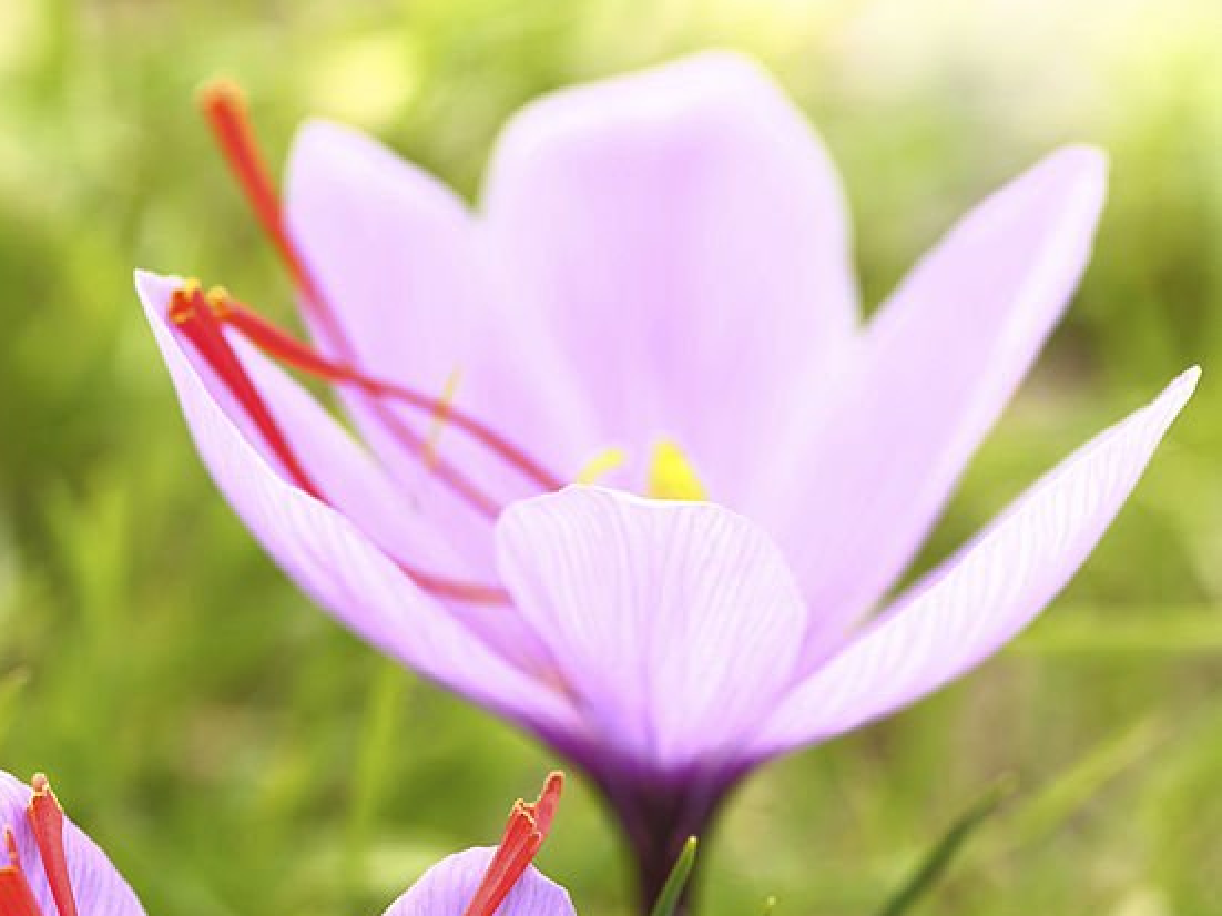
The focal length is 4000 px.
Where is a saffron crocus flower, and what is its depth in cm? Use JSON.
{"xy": [642, 429], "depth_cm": 22.0}
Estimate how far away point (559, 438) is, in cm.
21.7
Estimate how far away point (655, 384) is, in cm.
22.1
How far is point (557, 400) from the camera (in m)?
0.22
